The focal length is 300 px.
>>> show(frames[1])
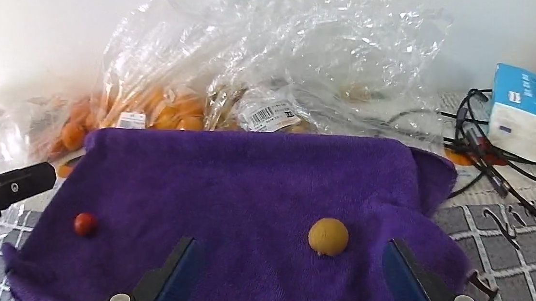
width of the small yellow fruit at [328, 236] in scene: 2.9 cm
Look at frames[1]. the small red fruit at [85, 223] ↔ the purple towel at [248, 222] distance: 15.7 cm
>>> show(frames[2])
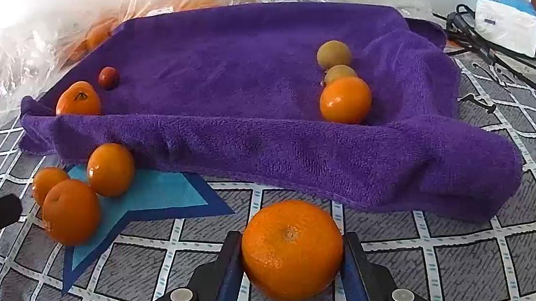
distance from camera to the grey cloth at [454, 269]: 11.8 cm
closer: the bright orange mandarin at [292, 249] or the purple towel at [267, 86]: the bright orange mandarin
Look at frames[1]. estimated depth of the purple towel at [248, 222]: 23.8 cm
